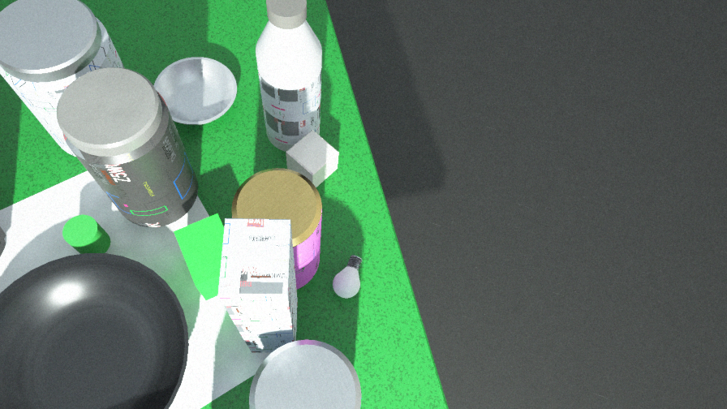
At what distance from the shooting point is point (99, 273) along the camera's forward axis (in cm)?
46.4

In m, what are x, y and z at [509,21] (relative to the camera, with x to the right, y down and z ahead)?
(0.400, -0.499, 1.485)

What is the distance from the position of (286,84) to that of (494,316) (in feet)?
2.74

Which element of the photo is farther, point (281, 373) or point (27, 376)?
point (27, 376)

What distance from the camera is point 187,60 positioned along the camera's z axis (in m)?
0.56

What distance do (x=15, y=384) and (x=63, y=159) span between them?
0.21m

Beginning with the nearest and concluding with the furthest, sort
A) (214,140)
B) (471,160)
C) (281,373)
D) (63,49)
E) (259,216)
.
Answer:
(281,373) → (259,216) → (63,49) → (214,140) → (471,160)

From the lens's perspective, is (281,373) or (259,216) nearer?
(281,373)

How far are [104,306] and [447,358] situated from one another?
770 mm

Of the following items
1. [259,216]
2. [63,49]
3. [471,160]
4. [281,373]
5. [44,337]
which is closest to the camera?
[281,373]

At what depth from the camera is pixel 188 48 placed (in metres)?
0.60

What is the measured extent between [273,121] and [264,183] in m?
0.13

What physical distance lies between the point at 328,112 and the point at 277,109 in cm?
10.0

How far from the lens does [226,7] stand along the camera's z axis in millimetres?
626

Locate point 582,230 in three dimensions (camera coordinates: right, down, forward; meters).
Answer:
(0.499, 0.058, 1.241)

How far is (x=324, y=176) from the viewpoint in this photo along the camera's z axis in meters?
0.54

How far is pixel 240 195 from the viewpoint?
1.306ft

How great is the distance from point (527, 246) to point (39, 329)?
0.99 metres

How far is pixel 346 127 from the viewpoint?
1.883ft

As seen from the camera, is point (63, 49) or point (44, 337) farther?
point (44, 337)

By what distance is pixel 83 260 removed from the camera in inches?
17.95

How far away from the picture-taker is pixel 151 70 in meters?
0.58

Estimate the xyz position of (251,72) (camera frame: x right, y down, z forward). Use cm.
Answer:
(-12.1, -14.3, 59.2)
